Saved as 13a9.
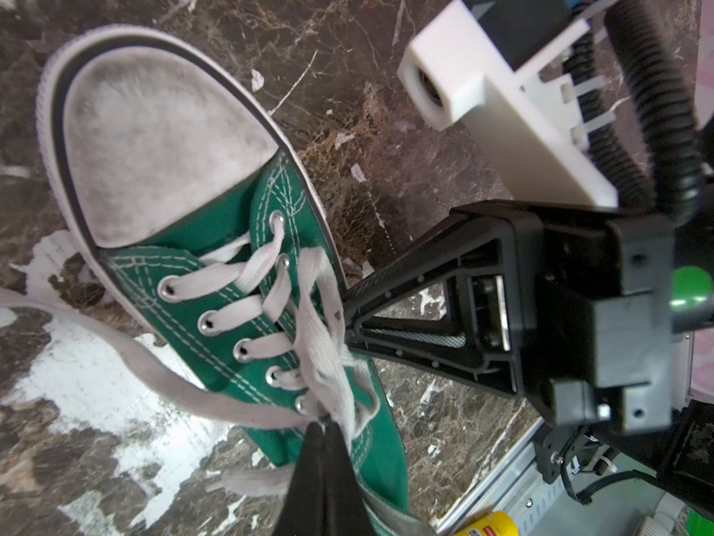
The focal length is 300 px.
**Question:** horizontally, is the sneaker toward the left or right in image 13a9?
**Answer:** left

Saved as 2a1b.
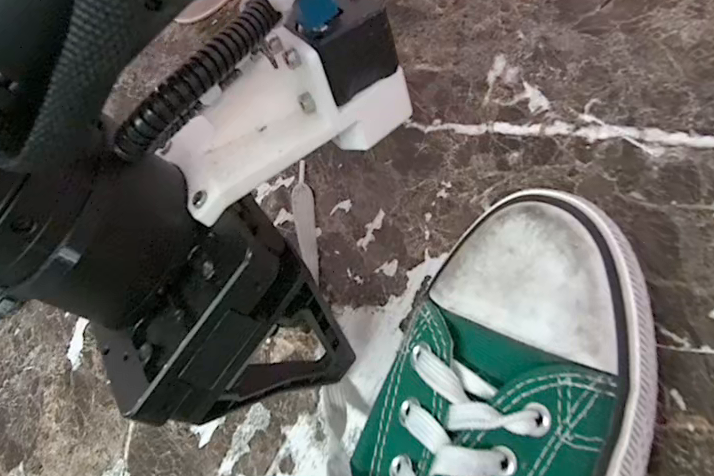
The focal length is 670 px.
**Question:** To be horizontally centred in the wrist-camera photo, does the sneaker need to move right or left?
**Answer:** left

